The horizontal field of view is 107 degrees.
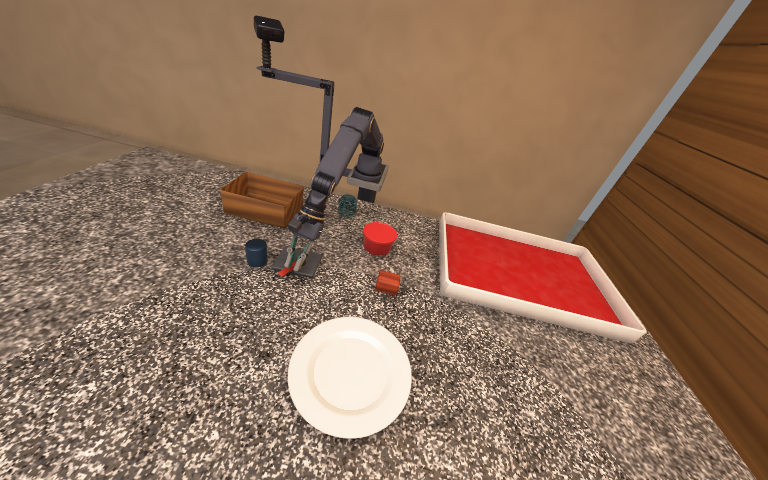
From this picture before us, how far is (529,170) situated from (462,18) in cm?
142.9

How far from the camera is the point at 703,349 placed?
1.447 m

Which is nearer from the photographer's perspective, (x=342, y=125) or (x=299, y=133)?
(x=342, y=125)

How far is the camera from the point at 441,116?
2.600 metres

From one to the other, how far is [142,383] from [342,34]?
2691 mm

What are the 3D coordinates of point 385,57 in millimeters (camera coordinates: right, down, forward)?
(13, -1543, 2403)

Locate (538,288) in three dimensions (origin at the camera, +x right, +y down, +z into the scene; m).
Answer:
(0.511, 0.160, 0.939)

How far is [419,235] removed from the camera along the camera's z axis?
108.6 cm

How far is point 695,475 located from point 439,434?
1.786ft

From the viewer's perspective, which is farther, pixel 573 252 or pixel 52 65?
pixel 52 65

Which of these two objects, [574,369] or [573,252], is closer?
[574,369]

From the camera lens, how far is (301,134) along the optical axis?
288.8cm

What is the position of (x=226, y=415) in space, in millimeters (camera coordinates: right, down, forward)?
(-281, 313, 507)

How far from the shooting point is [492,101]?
97.31 inches

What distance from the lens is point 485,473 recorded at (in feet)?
1.687

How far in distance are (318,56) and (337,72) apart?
0.650 ft

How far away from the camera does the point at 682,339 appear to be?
155.3cm

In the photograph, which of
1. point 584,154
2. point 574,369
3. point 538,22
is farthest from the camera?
point 584,154

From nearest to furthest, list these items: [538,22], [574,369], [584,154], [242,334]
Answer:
[242,334] < [574,369] < [538,22] < [584,154]

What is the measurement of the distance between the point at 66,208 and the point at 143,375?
665mm

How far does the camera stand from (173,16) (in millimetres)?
2460

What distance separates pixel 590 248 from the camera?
2.413 metres

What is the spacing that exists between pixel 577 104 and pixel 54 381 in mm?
3223
